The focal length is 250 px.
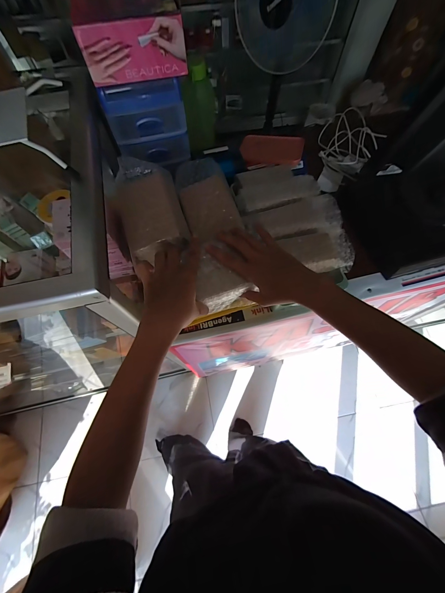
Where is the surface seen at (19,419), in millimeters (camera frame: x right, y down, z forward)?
(-931, 563, 1167)

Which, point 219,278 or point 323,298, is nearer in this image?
point 323,298

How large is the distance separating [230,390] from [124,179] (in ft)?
3.498

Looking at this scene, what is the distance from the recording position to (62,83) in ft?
1.255

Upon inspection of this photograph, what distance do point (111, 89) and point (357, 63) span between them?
192.1 centimetres

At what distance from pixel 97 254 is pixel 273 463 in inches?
18.85

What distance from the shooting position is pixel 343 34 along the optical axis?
54.18 inches

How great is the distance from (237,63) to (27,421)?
215.5cm

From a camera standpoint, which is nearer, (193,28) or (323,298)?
(323,298)

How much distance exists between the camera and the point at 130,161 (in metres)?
0.424

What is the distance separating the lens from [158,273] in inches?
13.29

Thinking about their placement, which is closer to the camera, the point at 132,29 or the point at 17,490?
the point at 132,29

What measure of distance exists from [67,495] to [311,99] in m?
2.297

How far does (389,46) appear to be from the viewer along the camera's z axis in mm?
1612

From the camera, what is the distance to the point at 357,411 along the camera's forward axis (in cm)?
114.5

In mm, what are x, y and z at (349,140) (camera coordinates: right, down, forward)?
(323, -397, 647)

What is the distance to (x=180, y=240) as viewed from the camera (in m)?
0.390

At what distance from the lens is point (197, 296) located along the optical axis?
14.54 inches

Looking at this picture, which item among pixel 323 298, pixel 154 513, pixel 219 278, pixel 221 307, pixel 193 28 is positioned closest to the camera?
pixel 323 298

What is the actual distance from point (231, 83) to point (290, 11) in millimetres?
691

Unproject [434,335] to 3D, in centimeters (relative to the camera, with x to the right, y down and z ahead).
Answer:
(104.3, 19.1, 125.1)

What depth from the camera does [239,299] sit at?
0.441 meters

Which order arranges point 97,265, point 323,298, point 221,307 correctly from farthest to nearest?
1. point 221,307
2. point 323,298
3. point 97,265
